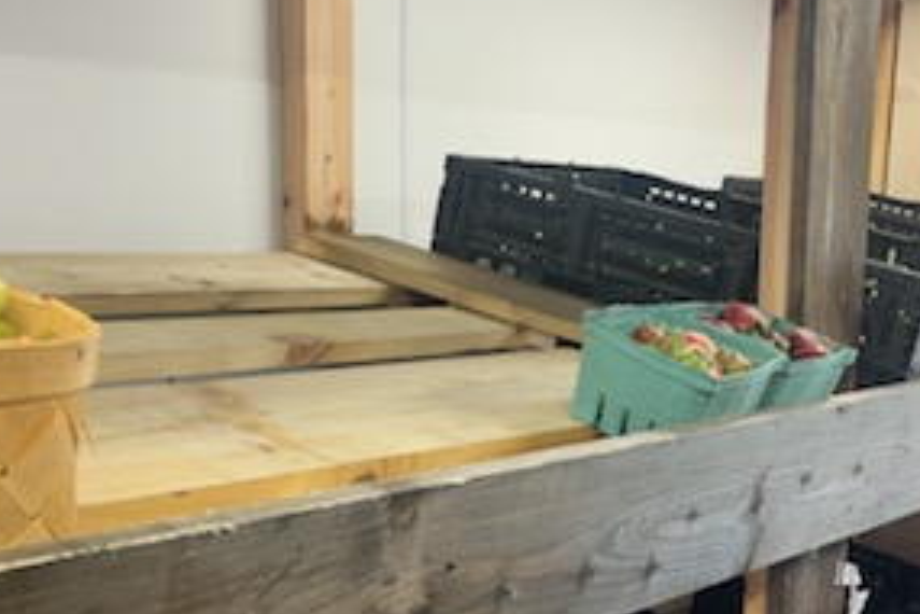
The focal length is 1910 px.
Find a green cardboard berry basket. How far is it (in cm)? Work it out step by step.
Position in the image: (660, 379)
Opposite edges: (579, 373), (779, 376)
Span in the image = √((779 − 579)² + (376 − 373)²) = 200 px
Physical span ≈ 12.2 cm
Distance = focal length × physical span / span in the image = 1910 × 12.2 / 200 = 116.5 cm
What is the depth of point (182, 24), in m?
1.606
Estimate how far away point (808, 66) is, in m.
1.324
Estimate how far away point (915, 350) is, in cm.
149.9
